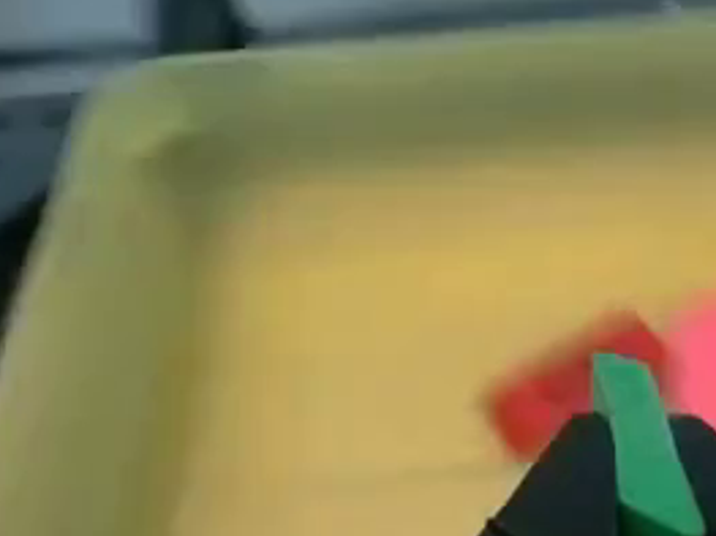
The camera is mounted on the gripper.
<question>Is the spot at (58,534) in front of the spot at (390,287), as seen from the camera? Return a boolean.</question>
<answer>true</answer>
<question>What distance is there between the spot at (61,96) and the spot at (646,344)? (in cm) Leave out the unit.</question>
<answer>20.7</answer>
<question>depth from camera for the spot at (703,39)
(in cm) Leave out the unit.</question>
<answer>23.1</answer>
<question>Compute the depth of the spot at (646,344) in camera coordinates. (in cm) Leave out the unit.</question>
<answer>23.4</answer>
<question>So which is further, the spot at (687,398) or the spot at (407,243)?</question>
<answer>spot at (407,243)</answer>
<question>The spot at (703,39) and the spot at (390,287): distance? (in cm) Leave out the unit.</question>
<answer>11.6</answer>
